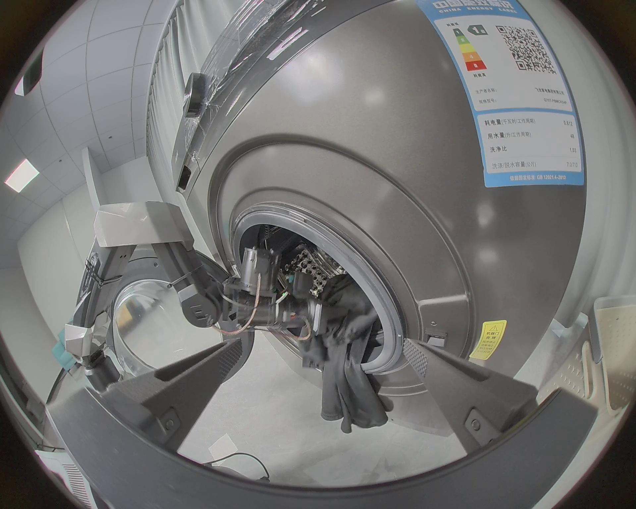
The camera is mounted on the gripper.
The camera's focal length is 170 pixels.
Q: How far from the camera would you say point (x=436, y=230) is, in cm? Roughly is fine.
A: Around 9 centimetres.
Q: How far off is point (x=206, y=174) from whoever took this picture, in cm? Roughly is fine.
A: Around 21 centimetres.
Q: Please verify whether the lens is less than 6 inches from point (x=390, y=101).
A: Yes.
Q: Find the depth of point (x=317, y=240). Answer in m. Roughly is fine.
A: Around 0.16 metres.
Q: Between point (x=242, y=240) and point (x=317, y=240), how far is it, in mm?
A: Around 164 millimetres.
